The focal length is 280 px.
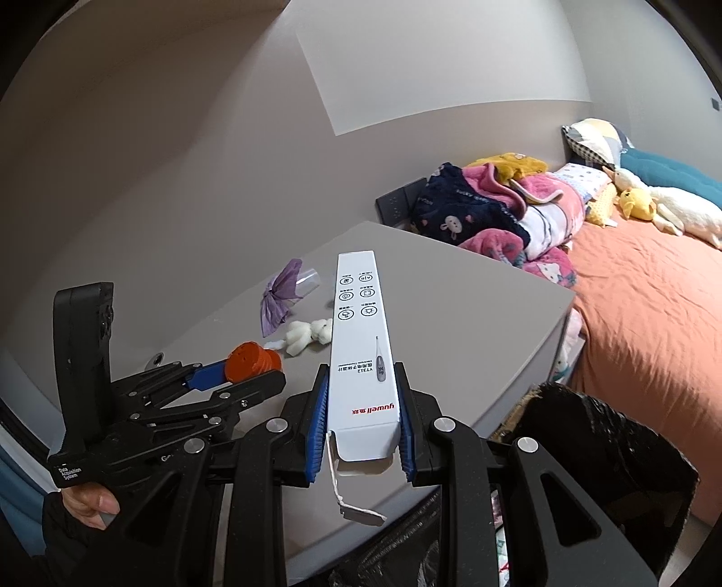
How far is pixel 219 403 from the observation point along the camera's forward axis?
0.135 meters

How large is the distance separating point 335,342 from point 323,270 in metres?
0.405

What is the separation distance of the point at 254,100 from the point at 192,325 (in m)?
0.483

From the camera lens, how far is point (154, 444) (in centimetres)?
9.4

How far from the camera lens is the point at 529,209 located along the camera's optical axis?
23.26 inches

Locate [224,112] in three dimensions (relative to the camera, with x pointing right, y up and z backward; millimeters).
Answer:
(-259, 362, -382)

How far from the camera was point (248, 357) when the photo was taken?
0.184 meters

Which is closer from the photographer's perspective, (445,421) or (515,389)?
(445,421)

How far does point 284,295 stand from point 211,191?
0.261 metres

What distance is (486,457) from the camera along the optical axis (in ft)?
0.214

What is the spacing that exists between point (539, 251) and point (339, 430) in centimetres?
70.5

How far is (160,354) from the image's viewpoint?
478 mm

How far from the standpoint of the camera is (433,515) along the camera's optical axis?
0.235 meters

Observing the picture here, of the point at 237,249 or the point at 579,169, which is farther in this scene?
the point at 579,169

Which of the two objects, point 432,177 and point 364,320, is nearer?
point 364,320

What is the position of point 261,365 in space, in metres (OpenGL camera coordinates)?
(-0.069, -0.042, -0.180)

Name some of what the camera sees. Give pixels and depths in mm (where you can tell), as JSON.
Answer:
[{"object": "long white thermometer box", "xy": [358, 343], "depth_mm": 120}, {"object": "grey wall", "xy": [180, 158], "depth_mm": 379}, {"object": "black trash bag", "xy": [600, 456]}, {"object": "bed", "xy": [654, 307]}]

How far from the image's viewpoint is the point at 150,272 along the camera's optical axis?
431 mm
